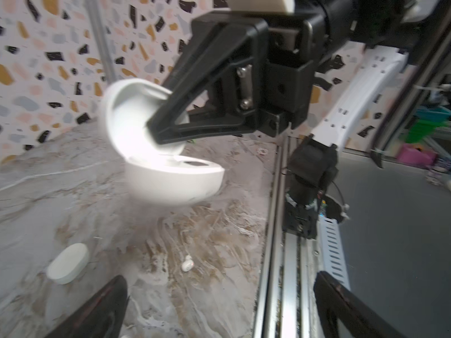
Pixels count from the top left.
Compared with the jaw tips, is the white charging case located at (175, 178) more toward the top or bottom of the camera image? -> The white charging case located at (175, 178) is nearer the top of the camera image than the jaw tips.
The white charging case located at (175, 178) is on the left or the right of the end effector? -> It's left for the white charging case located at (175, 178).
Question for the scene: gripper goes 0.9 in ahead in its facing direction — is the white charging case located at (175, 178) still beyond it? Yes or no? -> No
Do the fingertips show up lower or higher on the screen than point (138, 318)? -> The fingertips are higher in the image.
